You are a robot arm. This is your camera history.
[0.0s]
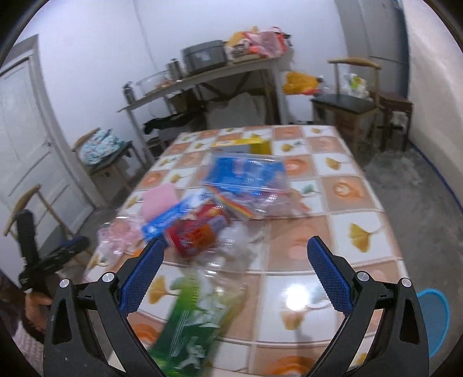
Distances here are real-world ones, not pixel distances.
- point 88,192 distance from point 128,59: 1.66 meters
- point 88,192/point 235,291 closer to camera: point 235,291
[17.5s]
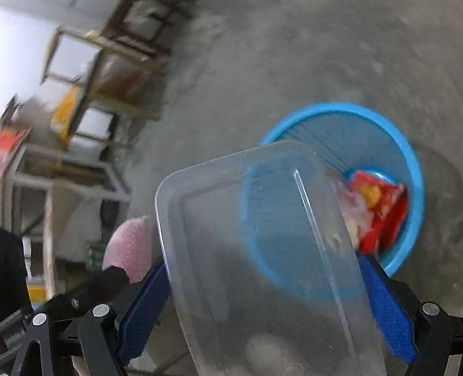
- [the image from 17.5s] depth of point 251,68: 0.69 meters
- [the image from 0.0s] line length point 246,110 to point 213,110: 0.29 meters
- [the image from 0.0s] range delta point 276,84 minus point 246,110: -0.62 meters
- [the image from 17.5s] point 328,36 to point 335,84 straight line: 0.16 meters
